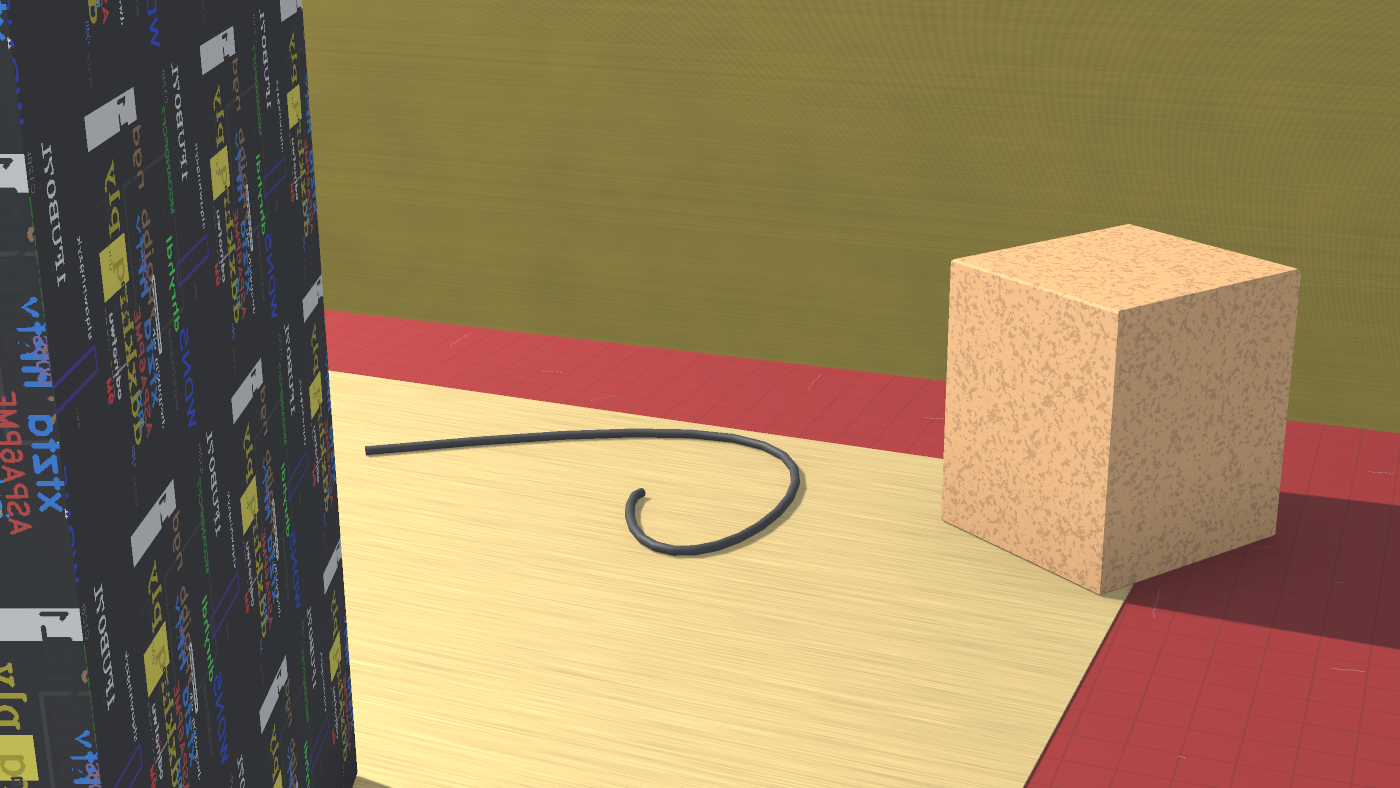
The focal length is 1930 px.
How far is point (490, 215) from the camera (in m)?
1.181
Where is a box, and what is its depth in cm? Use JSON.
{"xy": [1117, 401], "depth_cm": 62.7}
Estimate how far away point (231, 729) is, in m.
0.401
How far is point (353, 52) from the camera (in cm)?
118.1
